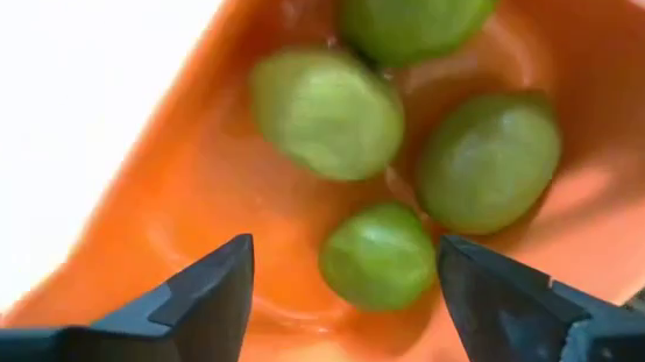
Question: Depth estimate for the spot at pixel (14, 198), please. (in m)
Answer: Around 0.17 meters.

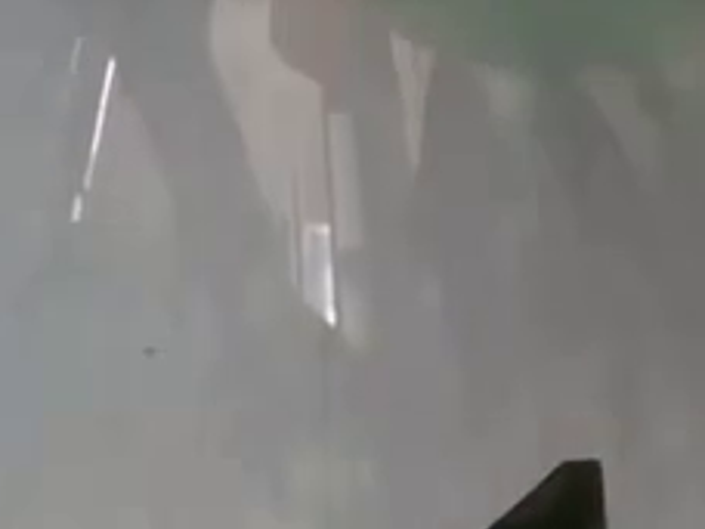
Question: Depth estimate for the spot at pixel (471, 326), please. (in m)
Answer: Around 0.19 meters.

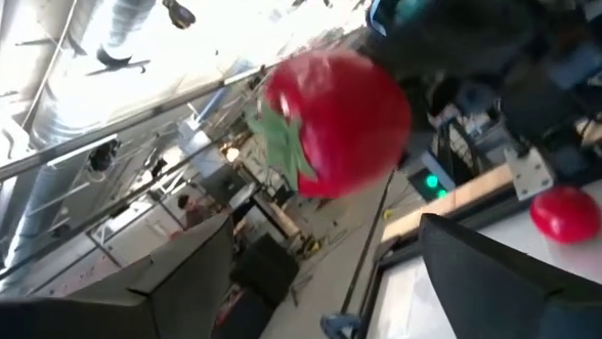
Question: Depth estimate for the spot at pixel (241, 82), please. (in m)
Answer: Around 5.13 meters.

